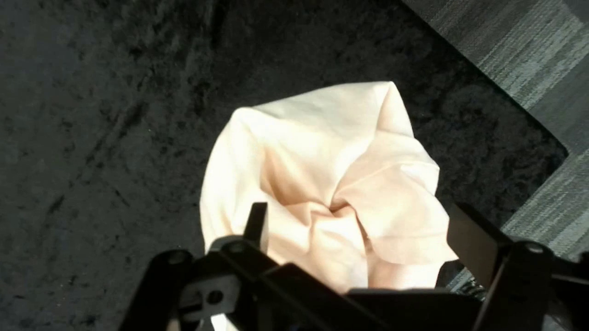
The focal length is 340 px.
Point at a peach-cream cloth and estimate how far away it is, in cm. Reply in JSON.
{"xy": [318, 153], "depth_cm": 23.6}
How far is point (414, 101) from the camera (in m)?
0.271
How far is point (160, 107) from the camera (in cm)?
27.3
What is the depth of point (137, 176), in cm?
28.3
